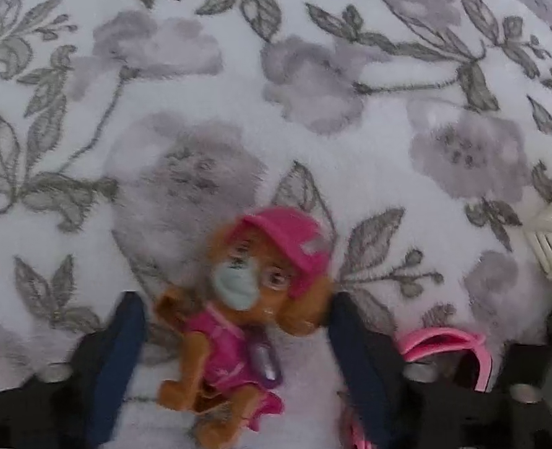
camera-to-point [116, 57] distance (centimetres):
16.0
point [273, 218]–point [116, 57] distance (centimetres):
11.6
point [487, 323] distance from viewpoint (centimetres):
14.9
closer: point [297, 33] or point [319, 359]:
point [319, 359]
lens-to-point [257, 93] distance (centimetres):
16.1
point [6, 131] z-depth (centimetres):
14.5
